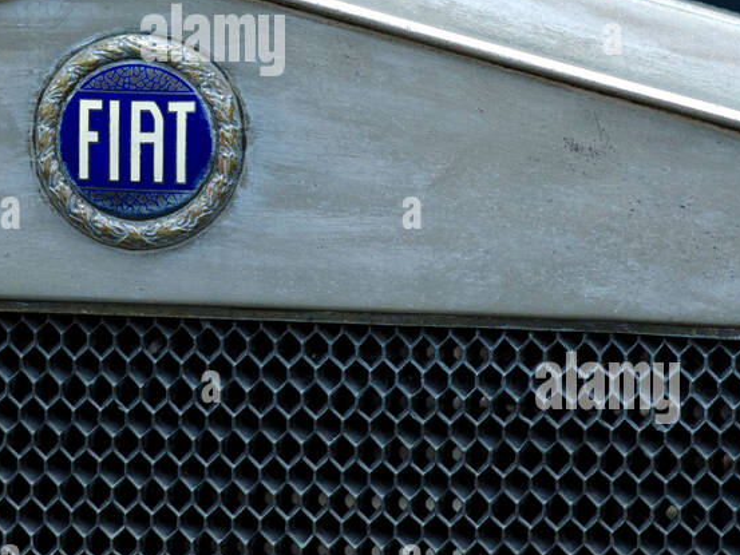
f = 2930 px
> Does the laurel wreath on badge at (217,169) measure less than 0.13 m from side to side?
Yes.
